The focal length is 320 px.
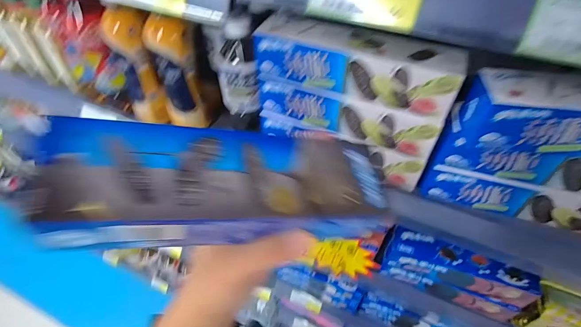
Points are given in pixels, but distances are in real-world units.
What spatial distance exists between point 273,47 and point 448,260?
40.6 cm

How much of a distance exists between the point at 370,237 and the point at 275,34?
0.38 meters

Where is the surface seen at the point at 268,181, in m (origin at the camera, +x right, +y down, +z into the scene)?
(-0.012, 0.010, 0.173)

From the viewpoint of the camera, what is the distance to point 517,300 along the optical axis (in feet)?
1.64

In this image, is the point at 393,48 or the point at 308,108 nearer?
the point at 393,48

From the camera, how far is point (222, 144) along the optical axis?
17.4 centimetres

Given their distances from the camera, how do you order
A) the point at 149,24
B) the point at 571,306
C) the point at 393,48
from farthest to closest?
the point at 571,306 → the point at 149,24 → the point at 393,48

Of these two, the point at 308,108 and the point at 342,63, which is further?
the point at 308,108

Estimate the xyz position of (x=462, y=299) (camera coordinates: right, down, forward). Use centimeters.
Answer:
(29.1, 23.0, 54.4)

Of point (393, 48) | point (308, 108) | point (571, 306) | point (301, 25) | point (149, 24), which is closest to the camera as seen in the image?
point (393, 48)

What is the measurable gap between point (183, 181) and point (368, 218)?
10.6 cm

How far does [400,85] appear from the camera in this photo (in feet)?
1.03

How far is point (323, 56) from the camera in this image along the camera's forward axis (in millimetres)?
328

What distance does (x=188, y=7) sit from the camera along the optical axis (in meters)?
0.31

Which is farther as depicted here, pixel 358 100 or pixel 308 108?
pixel 308 108

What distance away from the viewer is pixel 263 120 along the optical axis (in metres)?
0.42

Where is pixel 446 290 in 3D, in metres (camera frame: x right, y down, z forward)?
(0.263, 0.213, 0.543)

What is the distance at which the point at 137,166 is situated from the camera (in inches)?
6.11

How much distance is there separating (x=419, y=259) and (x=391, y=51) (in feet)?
1.13

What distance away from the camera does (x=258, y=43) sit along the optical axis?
0.35 m

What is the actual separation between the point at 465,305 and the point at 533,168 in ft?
1.09

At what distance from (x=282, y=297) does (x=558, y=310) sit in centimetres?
73.4

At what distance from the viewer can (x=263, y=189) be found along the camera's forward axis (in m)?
0.17
